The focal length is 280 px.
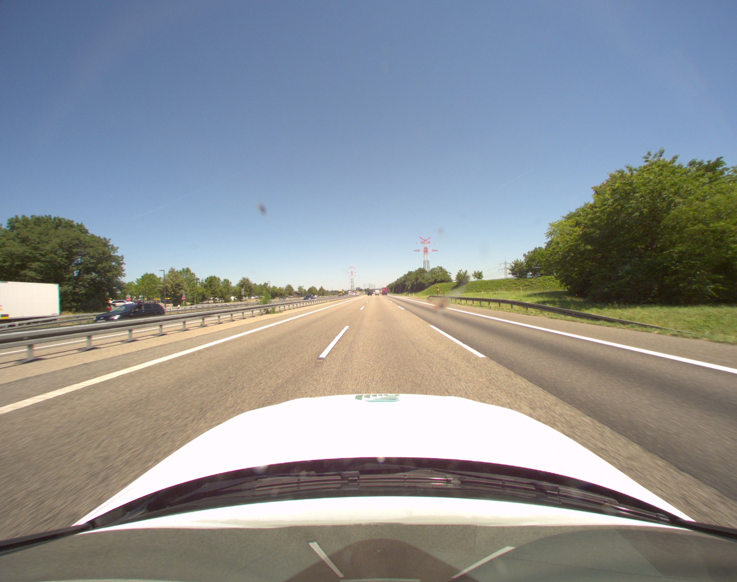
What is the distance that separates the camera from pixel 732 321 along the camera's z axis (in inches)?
387

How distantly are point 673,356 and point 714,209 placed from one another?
41.8 ft

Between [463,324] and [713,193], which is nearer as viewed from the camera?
[463,324]

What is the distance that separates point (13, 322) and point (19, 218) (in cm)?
3270

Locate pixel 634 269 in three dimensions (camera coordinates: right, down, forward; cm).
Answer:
(1534, -114, 1620)

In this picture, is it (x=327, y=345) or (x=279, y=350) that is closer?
(x=279, y=350)

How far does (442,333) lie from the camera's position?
9.96 metres

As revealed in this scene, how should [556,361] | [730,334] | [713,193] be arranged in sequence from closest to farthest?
[556,361] < [730,334] < [713,193]

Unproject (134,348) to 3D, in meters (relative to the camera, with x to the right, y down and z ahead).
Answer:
(-6.96, 1.70, 8.04)

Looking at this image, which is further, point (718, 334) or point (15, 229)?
point (15, 229)

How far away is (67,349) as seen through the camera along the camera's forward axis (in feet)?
27.0

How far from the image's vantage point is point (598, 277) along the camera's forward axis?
18.3 m

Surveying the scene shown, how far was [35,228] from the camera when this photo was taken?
136 ft

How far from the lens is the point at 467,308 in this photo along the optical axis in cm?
2294

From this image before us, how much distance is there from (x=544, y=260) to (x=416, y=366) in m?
19.8

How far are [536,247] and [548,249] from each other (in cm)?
4867

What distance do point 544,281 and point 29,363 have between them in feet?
225

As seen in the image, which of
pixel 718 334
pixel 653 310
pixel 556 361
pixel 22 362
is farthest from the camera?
pixel 653 310

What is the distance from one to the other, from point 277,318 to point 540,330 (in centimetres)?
1382

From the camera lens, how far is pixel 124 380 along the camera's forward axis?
16.2 feet

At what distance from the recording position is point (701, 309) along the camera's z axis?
12132 mm

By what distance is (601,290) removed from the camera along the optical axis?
18.1 m

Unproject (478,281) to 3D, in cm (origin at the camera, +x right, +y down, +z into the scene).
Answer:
(2930, -211, 7711)
